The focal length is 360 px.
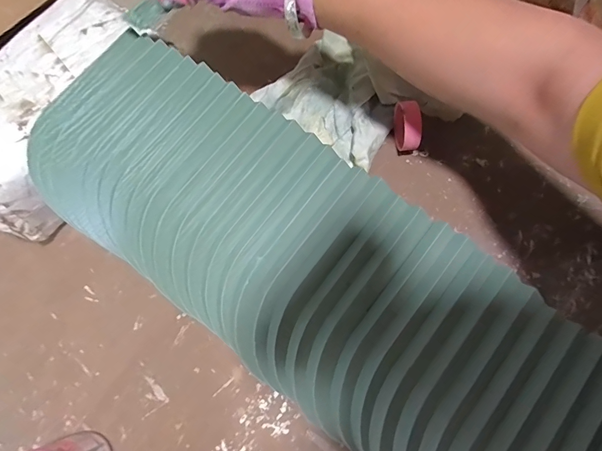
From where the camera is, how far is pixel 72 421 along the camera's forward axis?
14.04 inches

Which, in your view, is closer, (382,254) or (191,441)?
(382,254)

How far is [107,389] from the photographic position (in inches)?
14.21

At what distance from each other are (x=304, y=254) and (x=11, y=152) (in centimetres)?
26.6

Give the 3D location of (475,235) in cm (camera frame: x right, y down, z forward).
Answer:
(18.5, 1.1, 36.5)

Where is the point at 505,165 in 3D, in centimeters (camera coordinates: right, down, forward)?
(22.5, -6.6, 37.8)

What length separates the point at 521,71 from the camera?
0.23 m

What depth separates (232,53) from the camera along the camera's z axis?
0.47 metres

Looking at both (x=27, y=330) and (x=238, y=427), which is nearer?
(x=238, y=427)

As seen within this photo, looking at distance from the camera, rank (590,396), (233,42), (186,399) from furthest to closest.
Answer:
(233,42), (186,399), (590,396)

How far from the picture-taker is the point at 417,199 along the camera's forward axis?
382mm

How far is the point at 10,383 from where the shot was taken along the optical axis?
37.3 centimetres

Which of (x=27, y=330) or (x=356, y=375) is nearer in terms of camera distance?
(x=356, y=375)

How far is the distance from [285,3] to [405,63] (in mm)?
106

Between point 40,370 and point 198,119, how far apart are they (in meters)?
0.30

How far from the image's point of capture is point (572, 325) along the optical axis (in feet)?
0.78

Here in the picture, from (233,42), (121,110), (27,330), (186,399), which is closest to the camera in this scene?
(121,110)

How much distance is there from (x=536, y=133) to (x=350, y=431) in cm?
25.0

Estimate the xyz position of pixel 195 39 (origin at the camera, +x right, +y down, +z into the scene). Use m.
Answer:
(-0.134, -0.240, 0.472)

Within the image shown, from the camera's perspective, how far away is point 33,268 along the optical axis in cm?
40.6

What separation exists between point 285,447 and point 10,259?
0.35m

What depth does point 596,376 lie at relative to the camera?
9.33 inches

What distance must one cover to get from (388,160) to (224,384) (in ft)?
0.94
